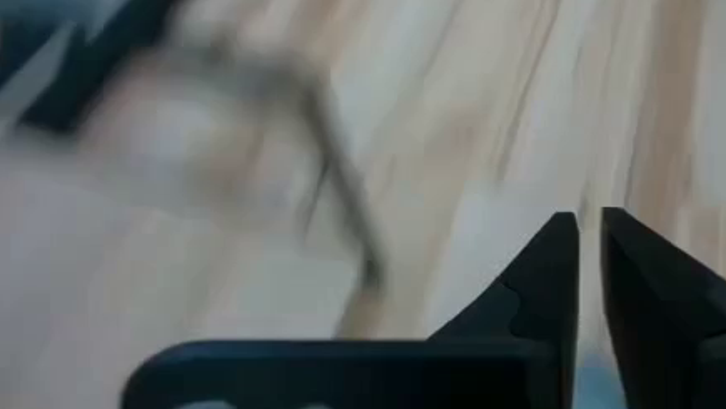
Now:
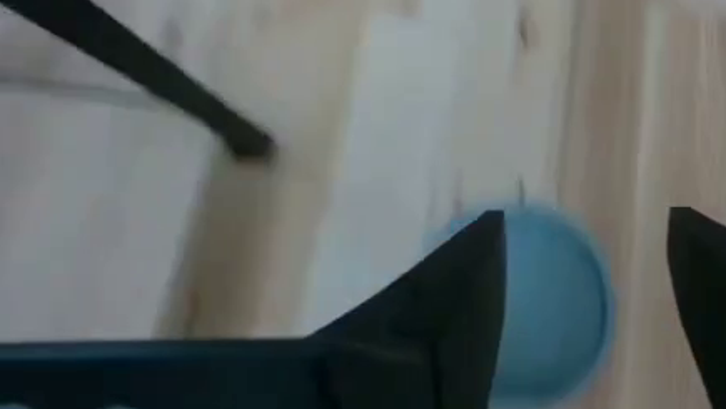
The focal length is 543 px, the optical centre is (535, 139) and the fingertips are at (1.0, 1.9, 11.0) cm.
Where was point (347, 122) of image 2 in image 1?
[443, 262]
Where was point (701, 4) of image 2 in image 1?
[722, 206]
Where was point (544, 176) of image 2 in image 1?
[593, 334]
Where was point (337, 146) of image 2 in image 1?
[432, 279]
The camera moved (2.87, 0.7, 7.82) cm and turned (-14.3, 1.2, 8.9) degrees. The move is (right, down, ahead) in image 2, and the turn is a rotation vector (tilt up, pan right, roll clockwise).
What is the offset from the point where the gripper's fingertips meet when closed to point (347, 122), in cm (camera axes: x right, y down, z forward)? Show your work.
Same point in image 1: (443, 262)
Lens distortion: small
Corrected for the turn = (443, 262) rotated by (14.3, -1.2, -8.9) degrees = (443, 138)
Disparity in x = 443 − 347 = 96 px
Pixels from centre = 443 − 535 = -92 px
Depth = (focal length × move right − pixels from centre × move ahead) / disparity = (543 × 2.87 − (-92) × 7.82) / 96 = (1558.41 − (-719.44)) / 96 = 2277.85 / 96 = 23.7 cm
Right of the camera = (x − centre x) × depth / focal length = (347 − 535) × 23.7 / 543 = -8.2 cm
Down from the camera = (y − centre y) × depth / focal length = (122 − 139) × 23.7 / 543 = -0.7 cm
From the fingertips = (right, down, depth) − fingertips = (-8.2, -0.7, 23.7) − (1.0, 1.9, 11.0) = (-9.2, -2.6, 12.7) cm
Between the fingers? no
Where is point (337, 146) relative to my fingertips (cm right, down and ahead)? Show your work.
Same point in image 1: (432, 279)
Lens distortion: small
Corrected for the turn = (432, 279) rotated by (14.3, -1.2, -8.9) degrees = (436, 156)
Disparity in x = 436 − 337 = 99 px
Pixels from centre = 436 − 535 = -99 px
Depth = (focal length × move right − pixels from centre × move ahead) / disparity = (543 × 2.87 − (-99) × 7.82) / 99 = (1558.41 − (-774.18)) / 99 = 2332.59 / 99 = 23.6 cm
Right of the camera = (x − centre x) × depth / focal length = (337 − 535) × 23.6 / 543 = -8.6 cm
Down from the camera = (y − centre y) × depth / focal length = (146 − 139) × 23.6 / 543 = 0.3 cm
From the fingertips = (right, down, depth) − fingertips = (-8.6, 0.3, 23.6) − (1.0, 1.9, 11.0) = (-9.6, -1.6, 12.6) cm
Between the fingers? no
